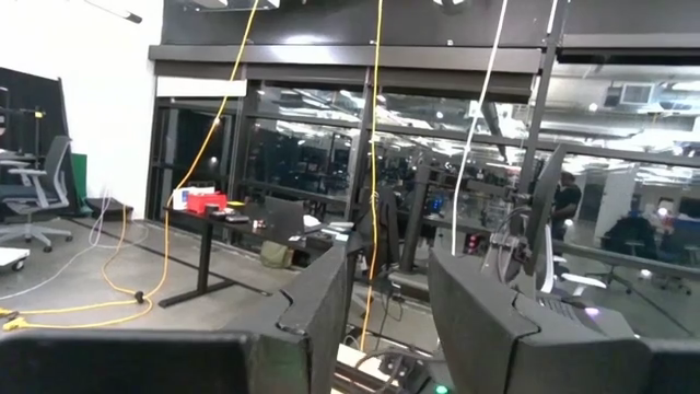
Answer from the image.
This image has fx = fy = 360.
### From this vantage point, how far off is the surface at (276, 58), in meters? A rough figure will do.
around 3.83m

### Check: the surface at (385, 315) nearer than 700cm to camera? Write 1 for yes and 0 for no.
1

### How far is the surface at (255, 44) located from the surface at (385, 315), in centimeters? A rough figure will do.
around 320cm

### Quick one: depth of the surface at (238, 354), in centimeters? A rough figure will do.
around 3cm

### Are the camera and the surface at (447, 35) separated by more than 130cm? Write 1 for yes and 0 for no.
1

